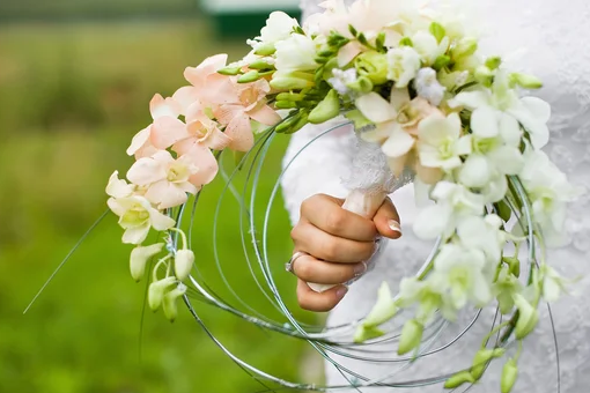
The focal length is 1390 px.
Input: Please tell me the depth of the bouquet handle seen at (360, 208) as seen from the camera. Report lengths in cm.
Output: Around 110.6 cm.
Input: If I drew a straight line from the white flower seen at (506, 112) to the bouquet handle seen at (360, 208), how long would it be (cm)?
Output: Around 19.0 cm.
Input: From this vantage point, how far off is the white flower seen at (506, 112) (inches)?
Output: Around 37.5 in.
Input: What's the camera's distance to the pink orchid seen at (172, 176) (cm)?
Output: Around 101.8 cm.
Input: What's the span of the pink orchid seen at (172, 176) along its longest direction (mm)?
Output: Around 64 mm.
